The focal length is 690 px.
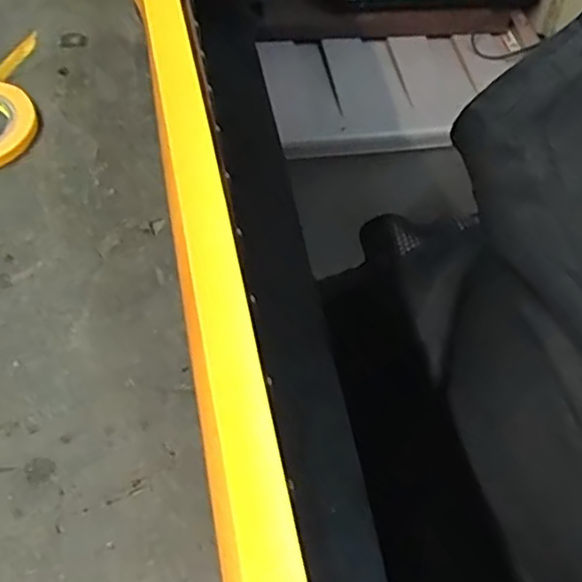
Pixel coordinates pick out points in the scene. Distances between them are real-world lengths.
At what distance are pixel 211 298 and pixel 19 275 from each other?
0.113m

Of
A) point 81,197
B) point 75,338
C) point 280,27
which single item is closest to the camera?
point 75,338

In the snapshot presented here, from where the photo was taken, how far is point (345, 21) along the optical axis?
3.211ft

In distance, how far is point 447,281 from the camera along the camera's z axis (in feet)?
1.410

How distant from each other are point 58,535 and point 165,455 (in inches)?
1.65

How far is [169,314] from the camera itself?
0.271 meters

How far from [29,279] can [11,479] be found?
84 millimetres

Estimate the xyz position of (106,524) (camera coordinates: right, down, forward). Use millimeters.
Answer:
(-61, 77, 226)

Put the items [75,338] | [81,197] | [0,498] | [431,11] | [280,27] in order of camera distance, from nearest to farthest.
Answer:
[0,498] → [75,338] → [81,197] → [280,27] → [431,11]

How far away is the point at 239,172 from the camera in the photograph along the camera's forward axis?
28.6cm

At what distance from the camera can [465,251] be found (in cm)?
44.5

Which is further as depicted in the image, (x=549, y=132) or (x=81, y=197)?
(x=81, y=197)

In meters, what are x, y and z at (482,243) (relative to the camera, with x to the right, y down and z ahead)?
(0.122, -0.031, 0.439)

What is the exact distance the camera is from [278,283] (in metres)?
0.288

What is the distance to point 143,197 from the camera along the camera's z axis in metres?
0.304

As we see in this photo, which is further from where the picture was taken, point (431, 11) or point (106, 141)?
point (431, 11)

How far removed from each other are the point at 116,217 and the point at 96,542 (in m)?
0.138

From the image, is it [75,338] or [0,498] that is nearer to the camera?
[0,498]

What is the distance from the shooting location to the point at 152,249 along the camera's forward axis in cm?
28.9

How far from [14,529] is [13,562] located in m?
0.011

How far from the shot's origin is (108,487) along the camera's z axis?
0.762 feet

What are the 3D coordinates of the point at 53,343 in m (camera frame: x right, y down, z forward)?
(-0.091, 0.020, 0.263)

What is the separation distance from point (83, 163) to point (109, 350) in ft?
0.328
